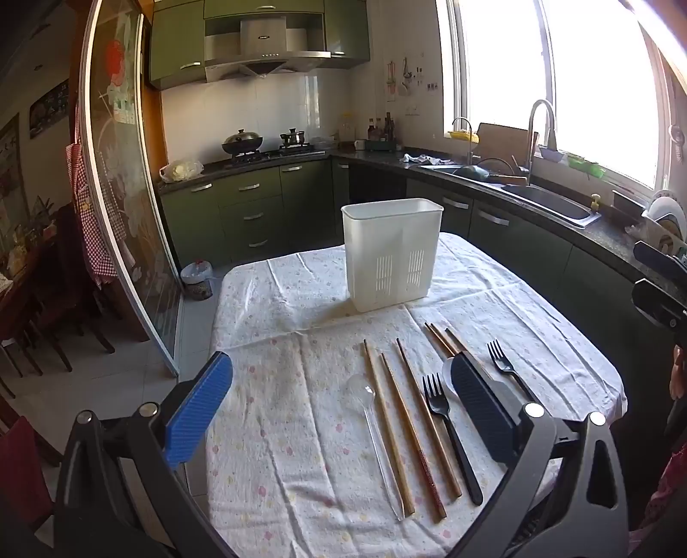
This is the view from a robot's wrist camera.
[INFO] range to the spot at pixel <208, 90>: 1.6 m
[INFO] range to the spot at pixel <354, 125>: 2.2 m
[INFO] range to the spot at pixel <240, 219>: 1.8 m
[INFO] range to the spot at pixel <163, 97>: 1.4 m
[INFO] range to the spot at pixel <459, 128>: 1.4 m
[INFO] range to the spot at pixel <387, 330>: 0.4 m
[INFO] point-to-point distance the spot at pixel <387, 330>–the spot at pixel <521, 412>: 0.3 m
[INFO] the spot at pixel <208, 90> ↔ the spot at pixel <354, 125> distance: 1.4 m
